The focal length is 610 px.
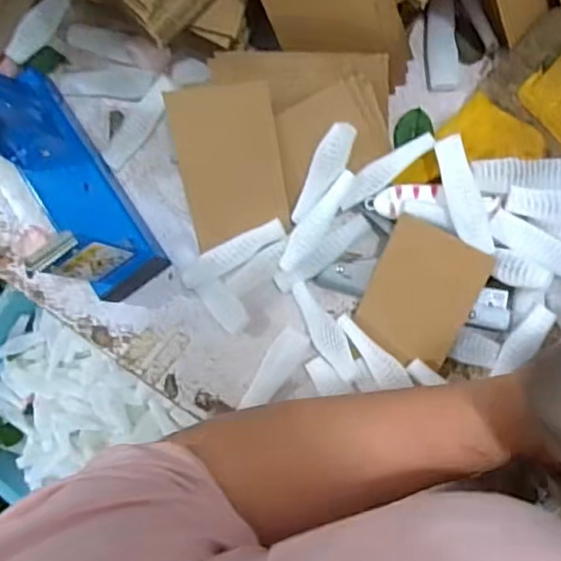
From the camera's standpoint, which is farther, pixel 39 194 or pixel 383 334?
pixel 39 194

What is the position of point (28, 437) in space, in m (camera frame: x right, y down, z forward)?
(-0.458, 0.295, 1.219)

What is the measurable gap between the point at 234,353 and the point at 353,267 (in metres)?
0.13

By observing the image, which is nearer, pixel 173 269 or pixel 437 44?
pixel 437 44

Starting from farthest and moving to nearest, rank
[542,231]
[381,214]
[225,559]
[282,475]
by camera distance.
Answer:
[381,214] > [542,231] > [282,475] > [225,559]

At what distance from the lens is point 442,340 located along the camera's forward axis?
1.552 feet

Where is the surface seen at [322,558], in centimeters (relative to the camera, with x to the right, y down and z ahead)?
(1.6, 10.4, 22.5)

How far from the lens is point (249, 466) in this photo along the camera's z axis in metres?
0.30

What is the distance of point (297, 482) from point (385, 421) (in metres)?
0.06

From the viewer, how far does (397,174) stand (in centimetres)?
47.7

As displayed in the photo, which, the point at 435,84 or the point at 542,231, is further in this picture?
the point at 435,84

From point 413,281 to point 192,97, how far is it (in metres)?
0.23

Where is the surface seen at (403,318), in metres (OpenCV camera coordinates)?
(0.099, 0.030, 0.479)

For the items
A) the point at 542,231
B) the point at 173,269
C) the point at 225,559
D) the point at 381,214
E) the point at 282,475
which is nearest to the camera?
the point at 225,559

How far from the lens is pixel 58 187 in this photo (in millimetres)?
572

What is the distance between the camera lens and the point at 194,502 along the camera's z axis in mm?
280

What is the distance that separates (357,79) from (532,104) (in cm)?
13.7

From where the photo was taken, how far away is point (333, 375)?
1.594ft

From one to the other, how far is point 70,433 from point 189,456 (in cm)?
93.7

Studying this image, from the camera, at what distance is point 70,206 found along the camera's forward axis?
1.872 feet

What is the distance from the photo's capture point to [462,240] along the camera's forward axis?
44.7 cm

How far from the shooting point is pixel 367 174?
48.1 cm

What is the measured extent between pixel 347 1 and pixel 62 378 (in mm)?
952
